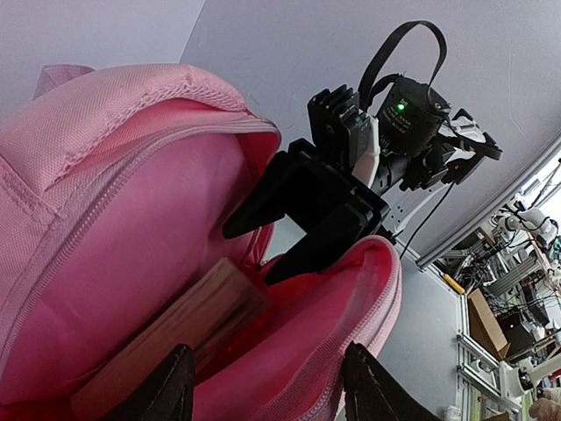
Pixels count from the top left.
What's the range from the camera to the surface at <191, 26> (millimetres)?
About 797 millimetres.
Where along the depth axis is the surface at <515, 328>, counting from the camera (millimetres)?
I'd estimate 1932 millimetres.
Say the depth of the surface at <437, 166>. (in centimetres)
Roughly 29.6 centimetres from the viewpoint.
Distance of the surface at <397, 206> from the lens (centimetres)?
The depth is 62.2 centimetres.
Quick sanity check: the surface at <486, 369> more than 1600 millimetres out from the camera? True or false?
False.
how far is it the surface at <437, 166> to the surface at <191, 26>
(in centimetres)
About 84.1 centimetres, straight-line.
